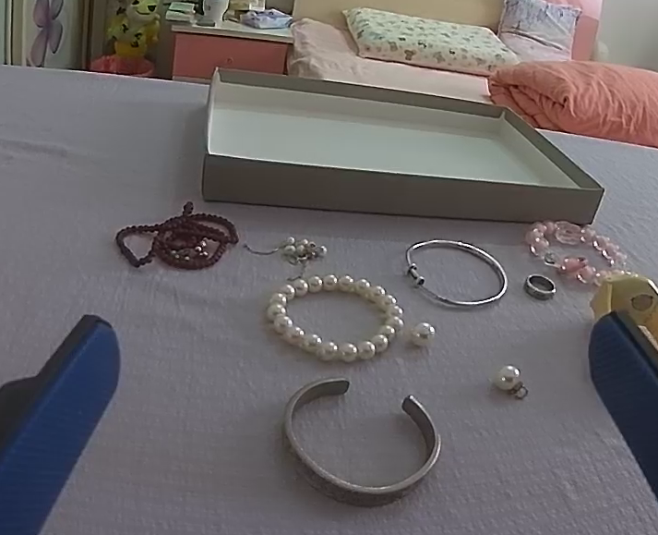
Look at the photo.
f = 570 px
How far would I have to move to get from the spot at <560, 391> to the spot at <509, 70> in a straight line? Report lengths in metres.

approximately 1.638 metres

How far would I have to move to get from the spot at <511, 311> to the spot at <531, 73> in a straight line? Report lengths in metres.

approximately 1.446 metres

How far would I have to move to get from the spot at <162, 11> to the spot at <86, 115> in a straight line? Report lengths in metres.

approximately 1.829 metres

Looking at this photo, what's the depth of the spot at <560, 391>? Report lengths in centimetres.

approximately 28.6 centimetres

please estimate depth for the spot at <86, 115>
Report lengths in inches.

approximately 18.4 inches

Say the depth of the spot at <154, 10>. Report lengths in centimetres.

approximately 199.1 centimetres

